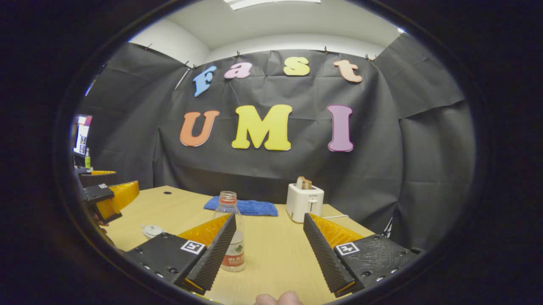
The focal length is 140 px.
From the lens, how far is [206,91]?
0.975 m

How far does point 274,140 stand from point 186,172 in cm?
70.6

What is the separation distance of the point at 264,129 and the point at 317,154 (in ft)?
1.189

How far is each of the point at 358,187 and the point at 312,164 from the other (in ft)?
1.061

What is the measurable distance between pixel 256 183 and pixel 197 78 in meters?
1.360

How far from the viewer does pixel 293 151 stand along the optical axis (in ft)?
2.503

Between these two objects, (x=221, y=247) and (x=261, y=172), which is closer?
(x=221, y=247)

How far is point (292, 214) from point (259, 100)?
80.3cm

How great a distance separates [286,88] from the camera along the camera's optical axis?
2.752 ft

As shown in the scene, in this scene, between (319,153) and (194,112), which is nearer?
(319,153)

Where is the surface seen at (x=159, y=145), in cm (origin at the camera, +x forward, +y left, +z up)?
(93.5, 106.2, 11.0)

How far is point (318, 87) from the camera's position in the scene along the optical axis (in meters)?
0.789

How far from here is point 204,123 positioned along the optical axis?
2.965 feet

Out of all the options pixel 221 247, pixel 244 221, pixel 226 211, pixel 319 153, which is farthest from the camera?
pixel 319 153

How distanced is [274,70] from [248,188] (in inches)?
40.17

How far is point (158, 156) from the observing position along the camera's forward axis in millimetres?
921

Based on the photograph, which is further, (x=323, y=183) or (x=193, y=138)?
(x=193, y=138)

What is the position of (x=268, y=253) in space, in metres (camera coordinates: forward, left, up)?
(0.298, 0.013, -0.326)

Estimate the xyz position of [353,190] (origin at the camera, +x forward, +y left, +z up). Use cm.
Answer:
(66.1, -46.4, -22.9)

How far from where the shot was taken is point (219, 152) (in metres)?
0.843

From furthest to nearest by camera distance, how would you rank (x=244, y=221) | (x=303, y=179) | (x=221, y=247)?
1. (x=303, y=179)
2. (x=244, y=221)
3. (x=221, y=247)

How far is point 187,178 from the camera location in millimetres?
861

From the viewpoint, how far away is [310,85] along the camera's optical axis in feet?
2.651
